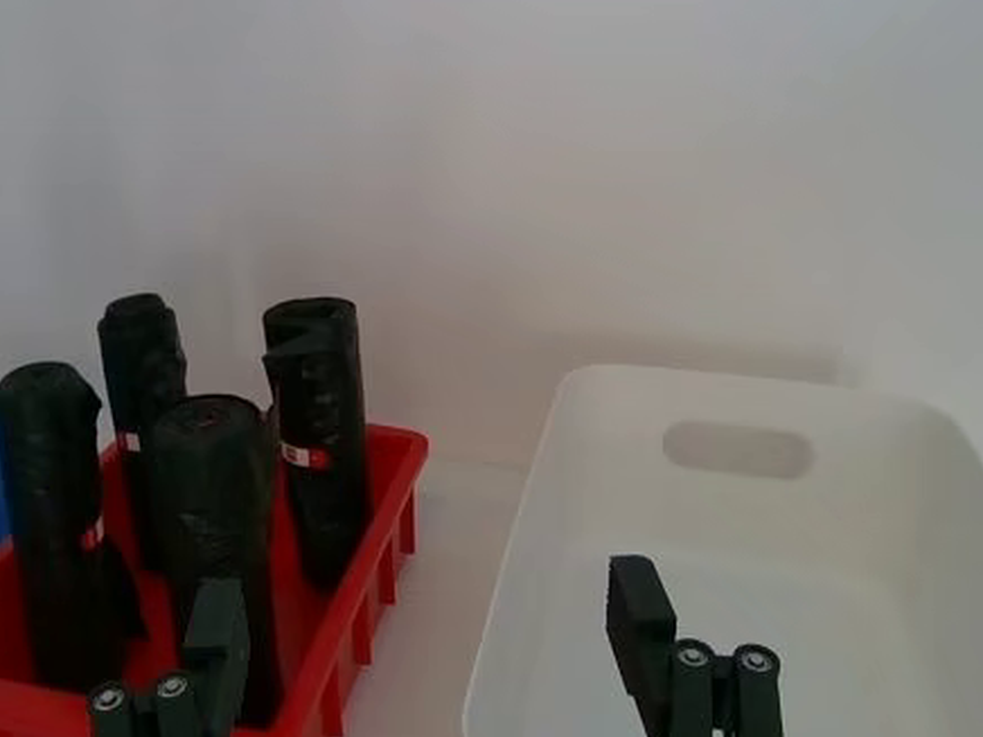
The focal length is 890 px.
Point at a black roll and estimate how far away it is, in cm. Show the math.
Location: (213, 469)
Edge pixels: (165, 564), (268, 559)
Size in the image = √((268 − 165)² + (564 − 559)²) = 103 px
Real size ≈ 4.0 cm
Distance from the camera = focal length × real size ÷ size in the image = 890 × 4.0 ÷ 103 = 34.6 cm
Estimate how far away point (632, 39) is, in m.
0.496
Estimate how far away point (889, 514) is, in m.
0.461
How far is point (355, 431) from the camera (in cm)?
46.0
